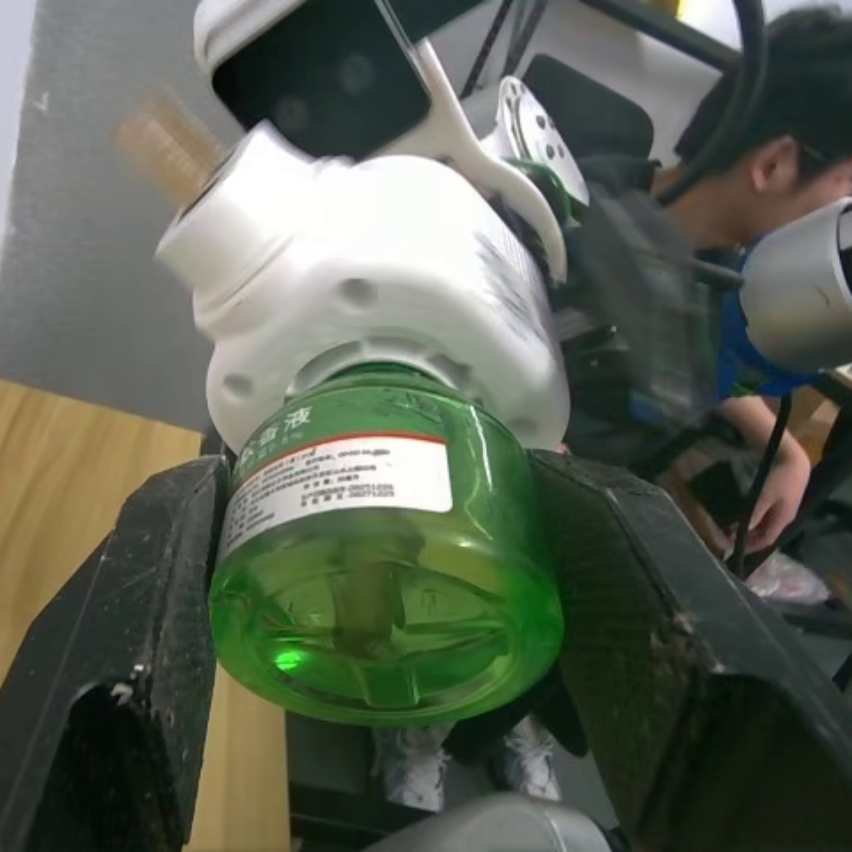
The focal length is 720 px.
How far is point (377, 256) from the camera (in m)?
0.106
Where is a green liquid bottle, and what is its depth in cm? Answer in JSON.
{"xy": [386, 593], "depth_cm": 8.0}
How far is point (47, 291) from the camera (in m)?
0.730
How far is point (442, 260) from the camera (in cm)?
10.7
